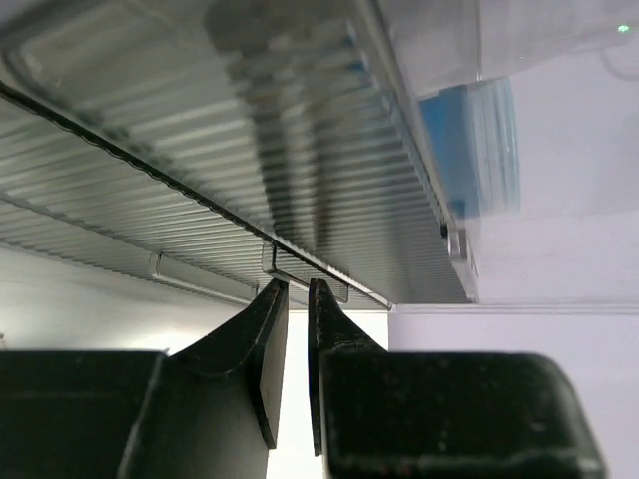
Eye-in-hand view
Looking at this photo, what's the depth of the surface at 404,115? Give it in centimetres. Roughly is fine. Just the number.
7

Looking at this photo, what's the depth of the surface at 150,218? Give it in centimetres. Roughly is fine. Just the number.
11

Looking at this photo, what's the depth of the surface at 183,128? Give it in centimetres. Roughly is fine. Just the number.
7

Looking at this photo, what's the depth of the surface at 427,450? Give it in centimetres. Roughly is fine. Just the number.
3

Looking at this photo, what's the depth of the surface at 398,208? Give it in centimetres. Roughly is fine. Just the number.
10

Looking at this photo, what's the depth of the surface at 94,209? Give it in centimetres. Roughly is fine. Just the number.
11

